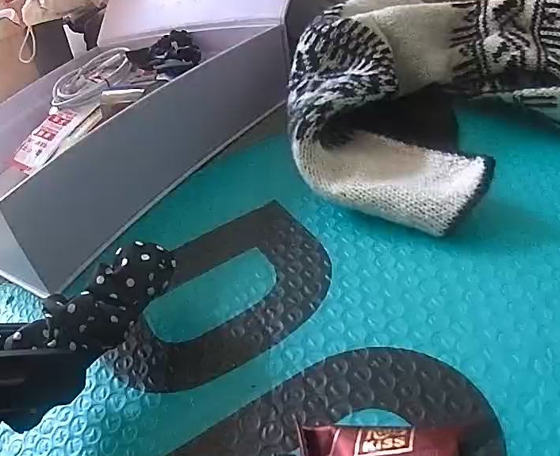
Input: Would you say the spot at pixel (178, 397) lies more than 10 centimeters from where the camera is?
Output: yes
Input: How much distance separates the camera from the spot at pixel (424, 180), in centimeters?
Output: roughly 21.1 centimeters
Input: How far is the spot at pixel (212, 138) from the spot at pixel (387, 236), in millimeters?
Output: roughly 143 millimeters
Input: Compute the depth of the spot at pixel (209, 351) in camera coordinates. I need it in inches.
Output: roughly 7.2 inches
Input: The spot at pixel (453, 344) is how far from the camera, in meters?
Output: roughly 0.159 meters
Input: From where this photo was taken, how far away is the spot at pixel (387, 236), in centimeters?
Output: roughly 21.1 centimeters
